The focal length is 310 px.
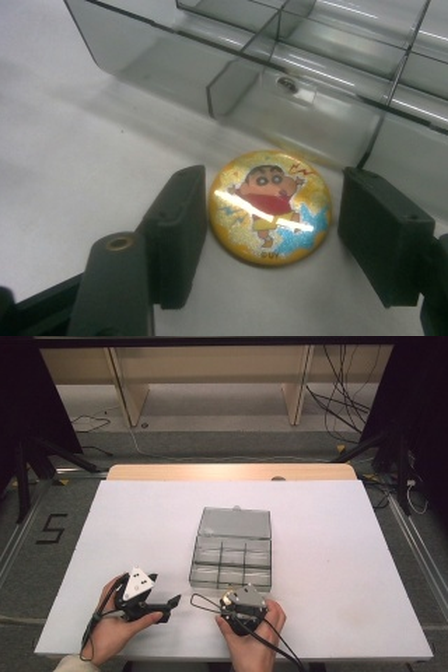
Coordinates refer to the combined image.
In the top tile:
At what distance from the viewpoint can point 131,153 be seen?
0.419 feet

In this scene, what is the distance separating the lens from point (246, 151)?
0.126m

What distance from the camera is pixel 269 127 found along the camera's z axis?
11.0cm

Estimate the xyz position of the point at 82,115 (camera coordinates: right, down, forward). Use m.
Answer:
(-0.063, -0.023, 0.140)

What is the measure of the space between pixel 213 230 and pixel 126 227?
0.031 m

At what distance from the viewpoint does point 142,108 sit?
14.1 cm

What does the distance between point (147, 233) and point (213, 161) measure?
6.1 cm

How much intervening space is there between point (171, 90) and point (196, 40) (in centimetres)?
3.4

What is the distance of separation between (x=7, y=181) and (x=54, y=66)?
68 millimetres

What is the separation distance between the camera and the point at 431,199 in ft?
0.307

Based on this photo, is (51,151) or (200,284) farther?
(51,151)

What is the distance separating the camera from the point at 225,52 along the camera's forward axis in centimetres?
9.0

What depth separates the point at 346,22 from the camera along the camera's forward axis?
0.570ft

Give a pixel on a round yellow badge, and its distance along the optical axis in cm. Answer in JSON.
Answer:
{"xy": [269, 206], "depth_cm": 10.4}

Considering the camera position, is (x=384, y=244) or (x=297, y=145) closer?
(x=384, y=244)

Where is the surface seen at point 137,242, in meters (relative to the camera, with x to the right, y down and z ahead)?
(-0.017, 0.015, 0.064)

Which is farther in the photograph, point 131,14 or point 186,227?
point 131,14

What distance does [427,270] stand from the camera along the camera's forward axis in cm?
5.9
